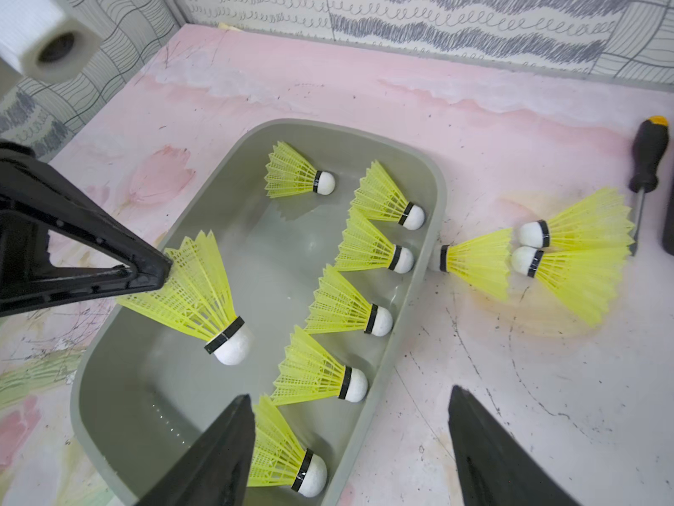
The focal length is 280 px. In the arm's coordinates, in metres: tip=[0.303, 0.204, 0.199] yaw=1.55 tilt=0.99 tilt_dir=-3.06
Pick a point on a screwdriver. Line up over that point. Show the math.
Screwdriver: pixel (649, 154)
Going straight down, the gripper lands at: (374, 415)
Error right in the picture ~ 0.288 m
Error up in the picture ~ 0.222 m
Picture right, in the arm's axes = (cos(yaw), sin(yaw)) = (cos(1.55), sin(1.55)) = (0.021, 1.000)
Picture up, in the arm's axes = (-sin(yaw), cos(yaw)) = (-1.000, 0.021)
Move = error right * picture right + error up * picture up = 0.288 * (0.021, 1.000) + 0.222 * (-1.000, 0.021) = (-0.216, 0.293) m
Goal = tip + move = (0.303, 0.204) + (-0.216, 0.293) = (0.087, 0.497) m
Length of the move = sqrt((-0.216)**2 + 0.293**2) = 0.364 m
Lined up to begin with (within 0.02 m)? 0.364 >= 0.02, so no
